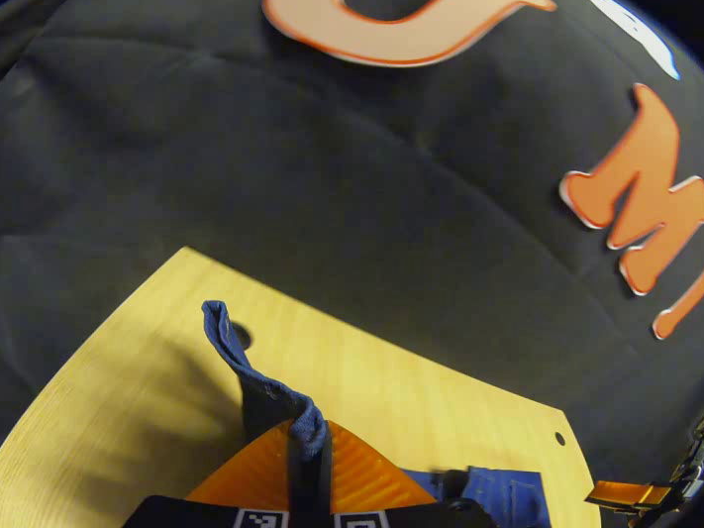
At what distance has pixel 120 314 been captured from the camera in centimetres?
31.0

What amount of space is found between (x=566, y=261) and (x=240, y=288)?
0.55m

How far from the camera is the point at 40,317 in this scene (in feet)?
1.13

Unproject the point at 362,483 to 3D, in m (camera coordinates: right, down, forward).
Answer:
(0.006, 0.079, 0.078)

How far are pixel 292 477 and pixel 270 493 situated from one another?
12 millimetres

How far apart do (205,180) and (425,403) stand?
1.800ft

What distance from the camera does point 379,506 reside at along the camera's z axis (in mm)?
65

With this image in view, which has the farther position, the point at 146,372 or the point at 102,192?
the point at 102,192

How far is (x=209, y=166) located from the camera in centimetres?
40.9

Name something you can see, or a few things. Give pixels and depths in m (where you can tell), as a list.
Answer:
- jeans (263, 391)
- table (125, 391): 0.233 m

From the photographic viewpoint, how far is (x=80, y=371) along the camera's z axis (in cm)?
21.4

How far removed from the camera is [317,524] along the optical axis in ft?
0.17

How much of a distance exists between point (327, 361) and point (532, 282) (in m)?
0.37

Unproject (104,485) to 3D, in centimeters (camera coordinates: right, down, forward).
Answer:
(-19.7, 20.5, 13.4)

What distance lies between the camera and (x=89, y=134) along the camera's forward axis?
0.30 meters

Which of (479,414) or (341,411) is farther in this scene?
(479,414)

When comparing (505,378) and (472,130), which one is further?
(505,378)

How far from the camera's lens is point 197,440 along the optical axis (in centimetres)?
23.7
